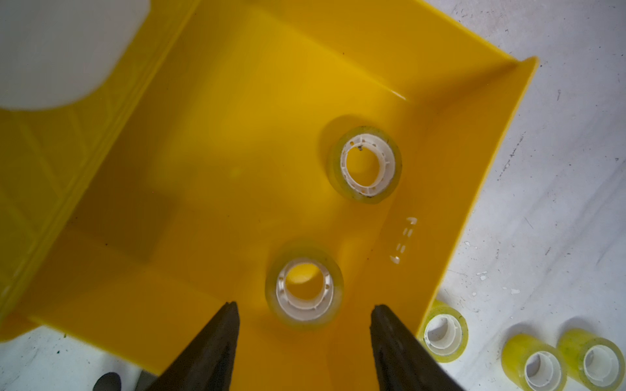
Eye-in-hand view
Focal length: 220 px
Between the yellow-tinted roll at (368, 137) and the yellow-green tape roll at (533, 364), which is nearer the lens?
the yellow-tinted roll
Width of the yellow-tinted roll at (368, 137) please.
4.5 centimetres
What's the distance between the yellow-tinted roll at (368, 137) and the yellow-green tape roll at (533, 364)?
28.5 centimetres
